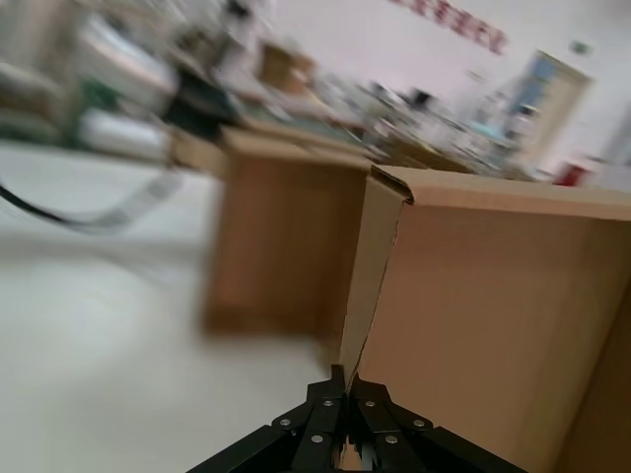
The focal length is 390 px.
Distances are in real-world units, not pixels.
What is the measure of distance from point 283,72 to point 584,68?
495.5cm

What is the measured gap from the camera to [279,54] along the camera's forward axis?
242.5 cm

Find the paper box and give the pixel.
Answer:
(492, 315)

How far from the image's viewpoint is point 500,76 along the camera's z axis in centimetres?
497.4

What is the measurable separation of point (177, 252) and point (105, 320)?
181mm

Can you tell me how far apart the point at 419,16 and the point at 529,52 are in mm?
1737

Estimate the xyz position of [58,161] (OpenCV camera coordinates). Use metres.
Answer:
(-0.508, -0.153, 0.750)

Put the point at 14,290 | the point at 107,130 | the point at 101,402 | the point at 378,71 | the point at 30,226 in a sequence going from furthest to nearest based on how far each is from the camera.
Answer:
the point at 378,71, the point at 107,130, the point at 30,226, the point at 14,290, the point at 101,402

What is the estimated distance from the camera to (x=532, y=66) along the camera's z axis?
5049 mm

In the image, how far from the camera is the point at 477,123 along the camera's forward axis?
5104mm

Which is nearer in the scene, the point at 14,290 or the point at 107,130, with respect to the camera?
the point at 14,290

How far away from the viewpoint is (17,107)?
1451 mm

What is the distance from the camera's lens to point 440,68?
467.0 cm

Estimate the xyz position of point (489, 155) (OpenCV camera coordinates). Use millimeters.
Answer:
(2331, -1136, 5213)

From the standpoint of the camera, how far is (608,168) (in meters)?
5.923

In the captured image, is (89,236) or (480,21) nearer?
(89,236)

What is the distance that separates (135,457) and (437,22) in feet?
16.721

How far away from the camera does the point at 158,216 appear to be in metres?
0.707
